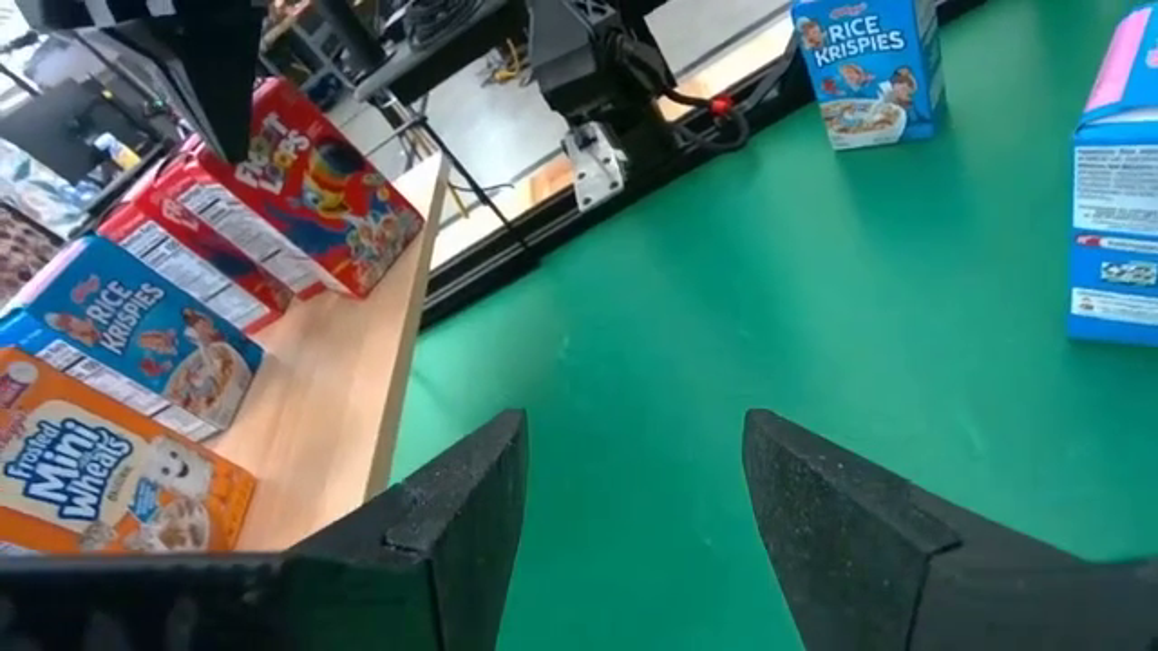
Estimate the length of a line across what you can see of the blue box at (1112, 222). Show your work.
Actual span: about 12.7 cm
Endpoints: (1112, 40), (1112, 340)
Span in the image = 340 - 40 = 300 px
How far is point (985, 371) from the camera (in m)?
0.293
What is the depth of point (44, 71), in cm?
352.3
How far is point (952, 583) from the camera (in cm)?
5.4
